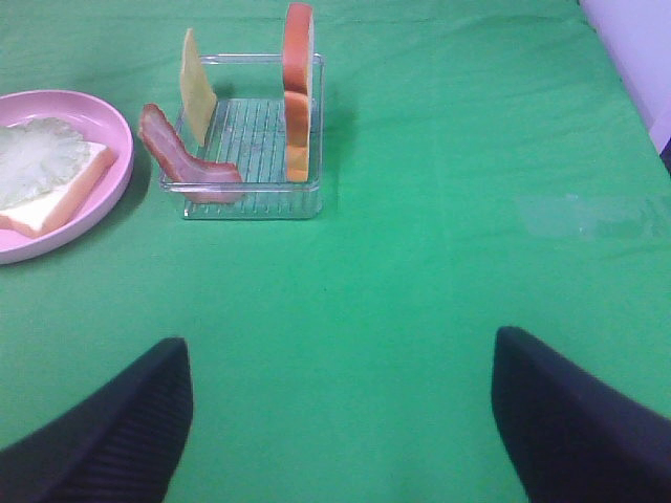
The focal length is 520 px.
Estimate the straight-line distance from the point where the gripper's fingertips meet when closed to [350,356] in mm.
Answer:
267

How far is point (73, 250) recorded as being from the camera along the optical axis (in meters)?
0.44

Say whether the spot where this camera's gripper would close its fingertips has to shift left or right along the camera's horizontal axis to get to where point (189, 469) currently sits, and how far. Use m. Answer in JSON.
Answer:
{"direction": "left", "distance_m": 0.092}

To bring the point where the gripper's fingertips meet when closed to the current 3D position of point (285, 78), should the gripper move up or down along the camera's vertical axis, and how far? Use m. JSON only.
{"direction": "up", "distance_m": 0.151}

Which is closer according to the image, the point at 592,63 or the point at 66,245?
the point at 66,245

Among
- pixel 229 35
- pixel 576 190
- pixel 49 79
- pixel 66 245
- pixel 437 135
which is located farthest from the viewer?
pixel 229 35

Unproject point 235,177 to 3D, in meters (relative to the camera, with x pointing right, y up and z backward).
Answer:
(-0.092, 0.051, -0.483)

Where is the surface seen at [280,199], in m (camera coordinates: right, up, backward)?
(-0.048, 0.029, -0.458)

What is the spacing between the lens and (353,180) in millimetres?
494

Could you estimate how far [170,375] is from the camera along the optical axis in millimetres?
104

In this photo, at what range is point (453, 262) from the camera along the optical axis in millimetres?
433

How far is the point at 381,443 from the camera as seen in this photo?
342 millimetres

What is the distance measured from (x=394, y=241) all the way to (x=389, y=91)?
21.1 centimetres

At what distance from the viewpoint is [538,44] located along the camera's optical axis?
63.9 centimetres

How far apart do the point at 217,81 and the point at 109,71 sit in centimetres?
12.6

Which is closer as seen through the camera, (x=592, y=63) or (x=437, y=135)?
(x=437, y=135)

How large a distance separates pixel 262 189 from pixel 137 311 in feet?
0.45

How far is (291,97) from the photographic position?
417mm

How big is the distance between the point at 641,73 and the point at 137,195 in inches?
21.98

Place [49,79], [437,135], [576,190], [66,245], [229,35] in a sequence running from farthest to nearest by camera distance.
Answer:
[229,35] > [49,79] > [437,135] > [576,190] > [66,245]

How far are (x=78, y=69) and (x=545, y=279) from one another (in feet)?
1.79

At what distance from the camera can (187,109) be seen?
487 millimetres

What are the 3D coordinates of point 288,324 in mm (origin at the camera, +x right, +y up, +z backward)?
(-36, -70, -398)

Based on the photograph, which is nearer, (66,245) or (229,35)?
(66,245)

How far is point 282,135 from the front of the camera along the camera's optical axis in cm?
53.4

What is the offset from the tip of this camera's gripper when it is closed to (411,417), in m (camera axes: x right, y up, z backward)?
(0.051, -0.093, -0.232)

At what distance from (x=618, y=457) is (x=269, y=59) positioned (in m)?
0.58
